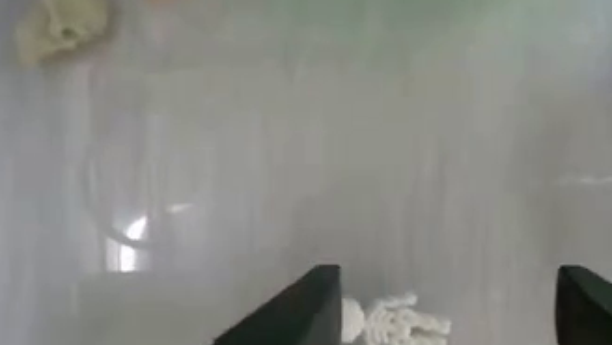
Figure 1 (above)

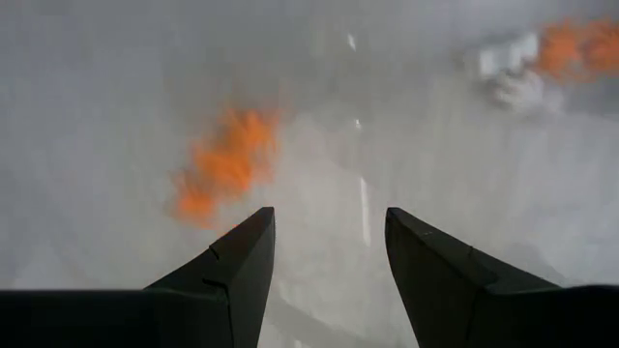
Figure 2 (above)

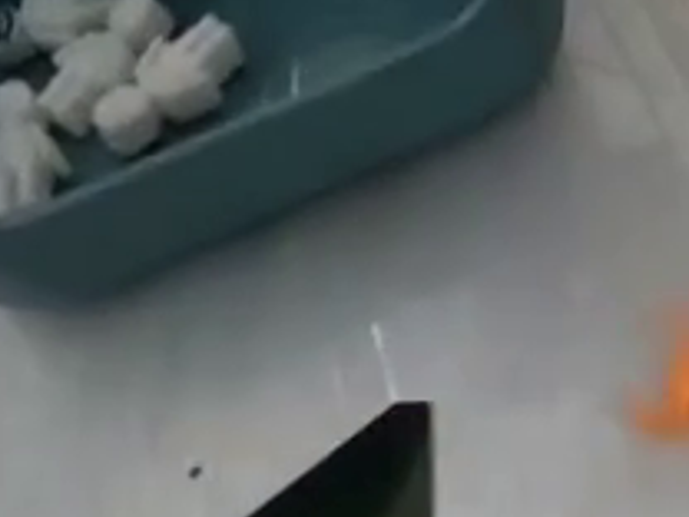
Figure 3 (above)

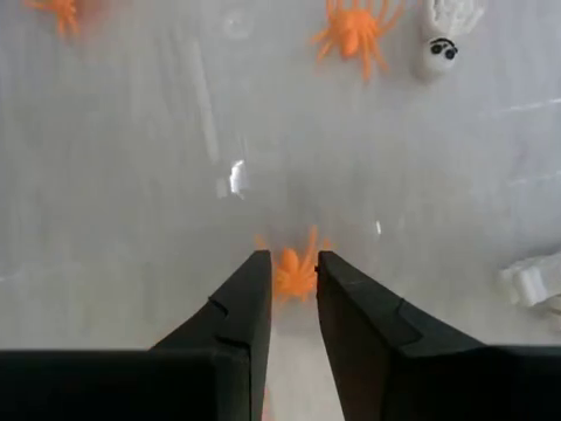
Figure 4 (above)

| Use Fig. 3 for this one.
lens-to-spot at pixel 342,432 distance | 7.7 in. |
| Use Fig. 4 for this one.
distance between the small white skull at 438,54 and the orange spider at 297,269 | 3.4 in. |
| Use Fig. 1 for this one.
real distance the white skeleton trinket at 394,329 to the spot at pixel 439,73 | 2.9 in. |
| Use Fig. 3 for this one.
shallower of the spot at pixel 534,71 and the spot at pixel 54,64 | The spot at pixel 534,71. |
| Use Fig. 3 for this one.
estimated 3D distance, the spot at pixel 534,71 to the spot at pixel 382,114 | 1.3 in. |
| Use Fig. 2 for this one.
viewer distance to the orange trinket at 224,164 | 6.0 in. |
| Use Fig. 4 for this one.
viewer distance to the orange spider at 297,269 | 5.4 in. |
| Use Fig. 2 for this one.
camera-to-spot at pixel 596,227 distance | 7.8 in. |
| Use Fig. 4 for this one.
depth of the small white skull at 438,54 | 4.9 in. |
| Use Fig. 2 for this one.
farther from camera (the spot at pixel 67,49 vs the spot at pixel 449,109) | The spot at pixel 449,109. |
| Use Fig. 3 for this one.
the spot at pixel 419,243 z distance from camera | 8.3 in. |
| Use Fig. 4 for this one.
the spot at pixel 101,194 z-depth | 5.4 in. |
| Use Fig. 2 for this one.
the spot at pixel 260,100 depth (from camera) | 5.6 in. |
